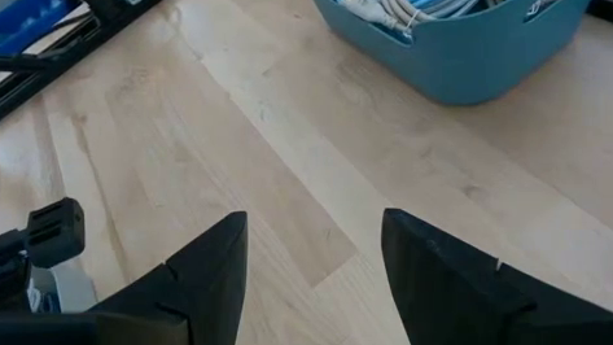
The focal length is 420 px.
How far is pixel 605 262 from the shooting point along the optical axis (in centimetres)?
29.1

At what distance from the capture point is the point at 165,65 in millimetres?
575

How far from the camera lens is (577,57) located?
374 millimetres

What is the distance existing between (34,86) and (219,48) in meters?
0.346

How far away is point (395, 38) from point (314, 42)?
0.143 m

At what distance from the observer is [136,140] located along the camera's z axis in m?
0.508

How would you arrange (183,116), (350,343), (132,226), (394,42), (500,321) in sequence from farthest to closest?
(183,116) > (132,226) > (394,42) > (350,343) > (500,321)

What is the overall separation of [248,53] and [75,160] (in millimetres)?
267

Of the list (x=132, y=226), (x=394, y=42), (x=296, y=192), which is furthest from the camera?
(x=132, y=226)

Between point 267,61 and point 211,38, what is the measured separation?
12.0cm

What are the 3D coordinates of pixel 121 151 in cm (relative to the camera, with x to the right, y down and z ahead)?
(-23.3, -2.7, 50.8)

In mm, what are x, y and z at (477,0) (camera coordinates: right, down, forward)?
(157, -159, 391)

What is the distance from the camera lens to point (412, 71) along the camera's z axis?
0.375 meters

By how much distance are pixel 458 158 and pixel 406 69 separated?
92 millimetres

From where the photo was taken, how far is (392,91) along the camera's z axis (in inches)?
16.55

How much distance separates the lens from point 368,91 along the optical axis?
0.430 metres

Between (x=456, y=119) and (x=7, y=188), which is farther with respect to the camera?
(x=7, y=188)

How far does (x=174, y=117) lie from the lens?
1.669ft

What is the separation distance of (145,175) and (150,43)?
0.845ft

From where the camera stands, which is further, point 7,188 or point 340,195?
point 7,188

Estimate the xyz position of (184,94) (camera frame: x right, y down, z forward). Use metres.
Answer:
(-0.158, -0.101, 0.525)

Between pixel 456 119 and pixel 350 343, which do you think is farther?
pixel 456 119

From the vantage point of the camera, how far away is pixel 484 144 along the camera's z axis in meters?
0.360
